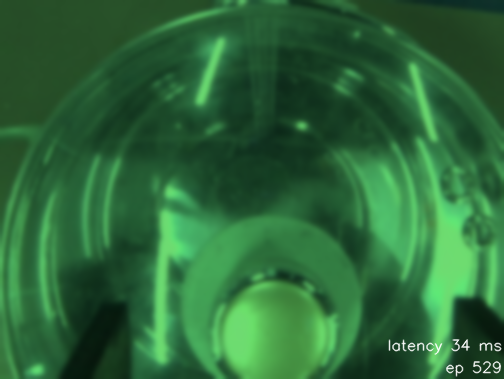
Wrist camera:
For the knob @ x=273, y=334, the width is 39mm.
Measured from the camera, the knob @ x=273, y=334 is 187mm away.
